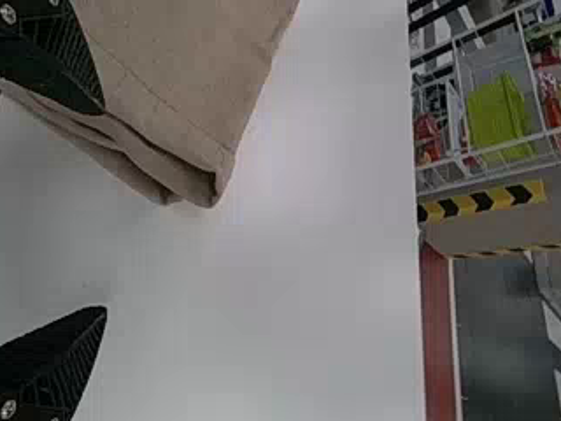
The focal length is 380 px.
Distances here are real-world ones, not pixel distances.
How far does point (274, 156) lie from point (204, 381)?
9.08 inches

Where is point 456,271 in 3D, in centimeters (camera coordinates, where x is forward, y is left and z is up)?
(331.7, -148.6, -51.3)

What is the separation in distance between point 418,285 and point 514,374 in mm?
4171

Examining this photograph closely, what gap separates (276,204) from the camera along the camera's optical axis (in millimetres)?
396

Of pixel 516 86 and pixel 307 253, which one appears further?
pixel 516 86

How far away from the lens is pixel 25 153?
225mm

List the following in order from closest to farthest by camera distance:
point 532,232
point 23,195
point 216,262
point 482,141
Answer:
point 23,195
point 216,262
point 482,141
point 532,232

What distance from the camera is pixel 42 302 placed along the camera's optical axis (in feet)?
0.711

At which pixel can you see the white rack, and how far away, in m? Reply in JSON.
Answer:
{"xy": [484, 158], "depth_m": 1.752}

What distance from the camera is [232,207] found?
0.349 m

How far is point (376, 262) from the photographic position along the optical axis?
532 mm

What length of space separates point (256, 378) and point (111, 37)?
0.987ft

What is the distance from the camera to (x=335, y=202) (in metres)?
0.485

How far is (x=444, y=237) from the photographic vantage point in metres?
2.799

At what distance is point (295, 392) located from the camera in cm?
36.0

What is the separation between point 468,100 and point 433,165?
0.375 metres

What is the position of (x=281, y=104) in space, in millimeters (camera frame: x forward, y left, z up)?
(440, 0, 123)

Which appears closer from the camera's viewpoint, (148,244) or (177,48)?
(148,244)
